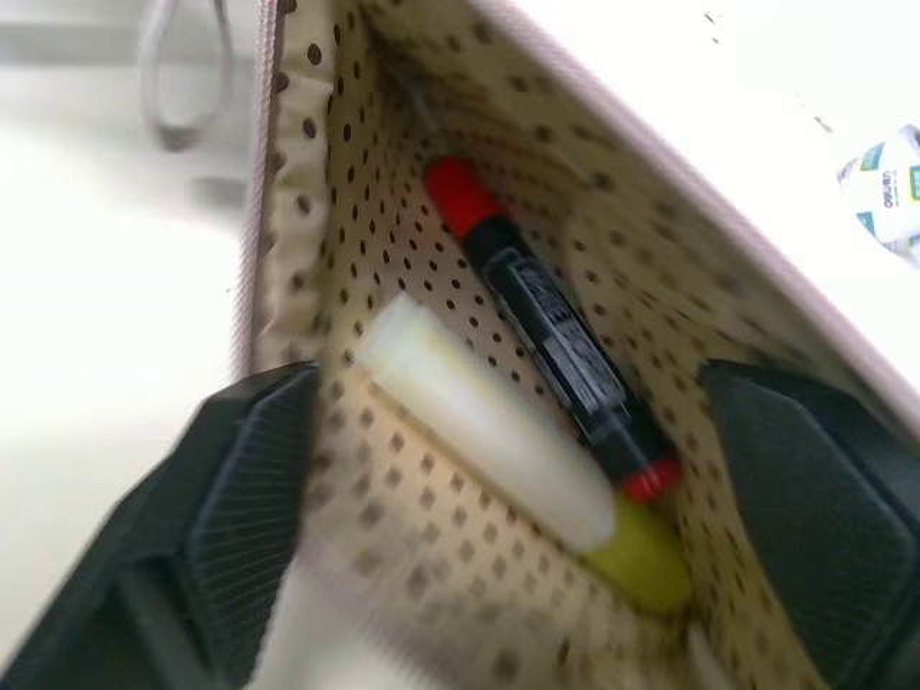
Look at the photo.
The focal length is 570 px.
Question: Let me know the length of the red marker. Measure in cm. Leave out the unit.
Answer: 9.9

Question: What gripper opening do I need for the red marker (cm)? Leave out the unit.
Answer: 1.5

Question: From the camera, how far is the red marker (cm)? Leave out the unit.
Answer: 13.9

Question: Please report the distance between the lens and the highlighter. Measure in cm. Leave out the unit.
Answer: 13.0

